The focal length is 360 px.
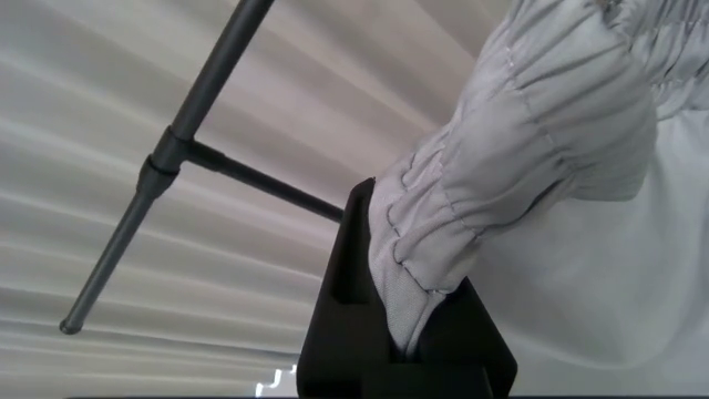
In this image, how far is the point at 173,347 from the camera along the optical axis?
1552mm

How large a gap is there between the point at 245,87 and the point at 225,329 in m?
1.102

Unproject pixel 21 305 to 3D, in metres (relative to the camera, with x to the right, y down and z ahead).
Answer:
(-1.112, 0.342, 1.190)

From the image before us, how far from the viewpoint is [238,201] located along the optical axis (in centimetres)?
126.2

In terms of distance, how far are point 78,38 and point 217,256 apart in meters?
0.820

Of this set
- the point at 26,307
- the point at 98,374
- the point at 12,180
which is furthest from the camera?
the point at 98,374

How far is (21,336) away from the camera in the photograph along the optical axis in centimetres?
126.0

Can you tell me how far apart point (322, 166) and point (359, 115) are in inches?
8.66

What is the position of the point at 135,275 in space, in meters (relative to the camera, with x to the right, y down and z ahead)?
(-0.781, 0.260, 1.281)

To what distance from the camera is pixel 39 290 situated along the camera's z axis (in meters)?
1.174

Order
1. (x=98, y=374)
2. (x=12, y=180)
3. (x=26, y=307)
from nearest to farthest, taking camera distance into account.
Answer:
(x=12, y=180)
(x=26, y=307)
(x=98, y=374)

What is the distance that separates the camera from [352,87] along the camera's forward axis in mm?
1117

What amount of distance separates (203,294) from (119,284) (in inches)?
11.78

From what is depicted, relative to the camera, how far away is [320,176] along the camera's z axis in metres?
1.266

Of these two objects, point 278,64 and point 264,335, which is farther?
point 264,335

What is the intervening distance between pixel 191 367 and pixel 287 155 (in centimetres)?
120.1

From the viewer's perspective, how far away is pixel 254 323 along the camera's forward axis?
1.648 m

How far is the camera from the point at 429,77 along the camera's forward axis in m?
1.173

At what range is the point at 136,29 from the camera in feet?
2.615

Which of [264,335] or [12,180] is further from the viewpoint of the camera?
[264,335]

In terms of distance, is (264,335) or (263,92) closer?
(263,92)

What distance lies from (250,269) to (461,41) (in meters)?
1.132

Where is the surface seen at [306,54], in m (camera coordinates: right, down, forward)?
(-0.130, -0.424, 1.013)
